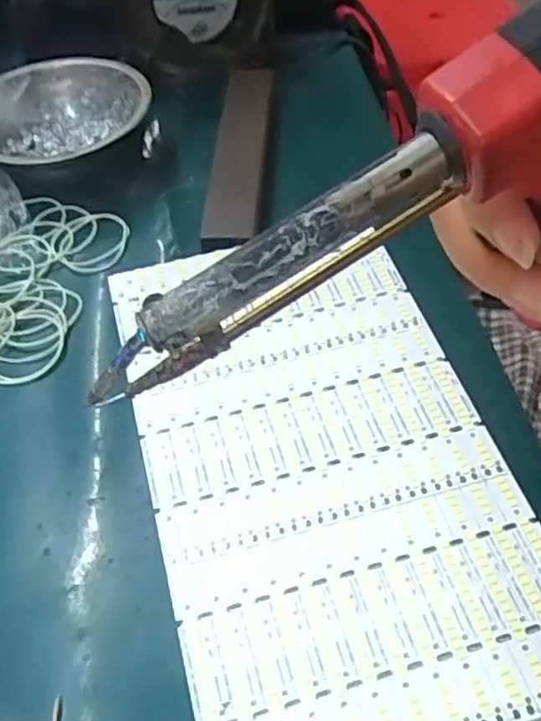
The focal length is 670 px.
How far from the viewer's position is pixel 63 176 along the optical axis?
43.6 centimetres

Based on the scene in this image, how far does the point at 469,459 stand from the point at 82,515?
0.17 metres

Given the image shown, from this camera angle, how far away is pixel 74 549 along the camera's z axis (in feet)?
0.96

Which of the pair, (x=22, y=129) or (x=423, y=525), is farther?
(x=22, y=129)

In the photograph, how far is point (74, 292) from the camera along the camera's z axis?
396mm

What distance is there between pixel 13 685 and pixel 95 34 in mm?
481

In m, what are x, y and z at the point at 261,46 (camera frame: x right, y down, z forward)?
(-0.007, -0.245, 0.545)

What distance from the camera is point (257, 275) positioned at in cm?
16.4

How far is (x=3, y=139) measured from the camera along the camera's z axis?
0.47 metres

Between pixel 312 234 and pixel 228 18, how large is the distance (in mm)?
413

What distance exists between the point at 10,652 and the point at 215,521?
101 millimetres

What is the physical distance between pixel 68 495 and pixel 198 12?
0.37 metres

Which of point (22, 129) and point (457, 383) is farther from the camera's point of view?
point (22, 129)

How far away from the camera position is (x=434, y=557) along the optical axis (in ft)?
0.82

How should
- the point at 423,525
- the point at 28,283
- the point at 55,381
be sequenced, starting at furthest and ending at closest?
1. the point at 28,283
2. the point at 55,381
3. the point at 423,525

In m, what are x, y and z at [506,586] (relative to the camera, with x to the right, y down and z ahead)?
(0.086, 0.083, 0.240)

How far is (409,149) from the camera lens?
0.17 metres

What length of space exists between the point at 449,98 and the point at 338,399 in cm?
16.2

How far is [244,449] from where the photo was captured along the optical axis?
28.5cm

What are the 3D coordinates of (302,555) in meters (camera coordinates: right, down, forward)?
(0.012, 0.075, 0.252)

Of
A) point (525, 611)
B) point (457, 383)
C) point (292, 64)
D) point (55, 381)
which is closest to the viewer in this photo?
point (525, 611)

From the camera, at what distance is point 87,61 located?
501mm

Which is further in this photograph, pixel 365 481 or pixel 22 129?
pixel 22 129
